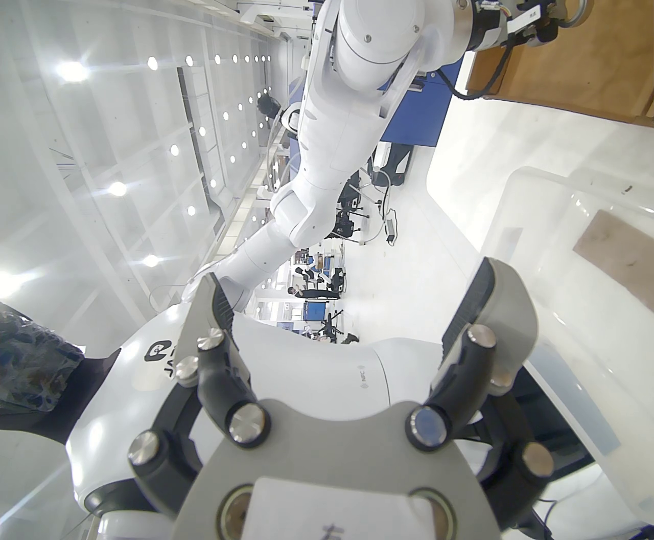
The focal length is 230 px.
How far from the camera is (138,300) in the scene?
3.302 meters

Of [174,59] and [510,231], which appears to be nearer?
[510,231]

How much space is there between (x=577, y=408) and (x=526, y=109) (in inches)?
17.22

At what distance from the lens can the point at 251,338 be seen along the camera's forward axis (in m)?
0.387

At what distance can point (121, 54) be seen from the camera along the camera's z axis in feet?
9.297

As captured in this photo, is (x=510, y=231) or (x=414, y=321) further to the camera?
(x=414, y=321)

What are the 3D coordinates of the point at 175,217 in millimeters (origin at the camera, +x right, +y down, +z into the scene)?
(-2903, -594, 3861)

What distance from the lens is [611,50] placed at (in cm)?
26.2

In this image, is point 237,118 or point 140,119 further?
point 237,118

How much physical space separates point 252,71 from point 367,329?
6.392 m

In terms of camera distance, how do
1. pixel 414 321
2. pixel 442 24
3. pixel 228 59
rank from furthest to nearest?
pixel 228 59
pixel 414 321
pixel 442 24

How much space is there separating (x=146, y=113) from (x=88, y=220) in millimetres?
1740

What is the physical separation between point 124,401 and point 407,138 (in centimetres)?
139.2

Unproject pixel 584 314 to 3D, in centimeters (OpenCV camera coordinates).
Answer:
(29.3, 7.7, 28.1)

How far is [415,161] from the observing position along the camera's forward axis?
7.533ft

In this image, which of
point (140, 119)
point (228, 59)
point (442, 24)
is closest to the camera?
point (442, 24)

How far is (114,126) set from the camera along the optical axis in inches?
111.65

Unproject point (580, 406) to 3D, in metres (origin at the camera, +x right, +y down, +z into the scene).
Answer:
(0.284, 0.187, 0.276)

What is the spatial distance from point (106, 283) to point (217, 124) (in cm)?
352.7

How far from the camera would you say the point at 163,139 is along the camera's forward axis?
11.587 ft

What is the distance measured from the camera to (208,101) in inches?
173.50

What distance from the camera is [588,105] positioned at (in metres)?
0.283

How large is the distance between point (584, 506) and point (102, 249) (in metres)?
4.158
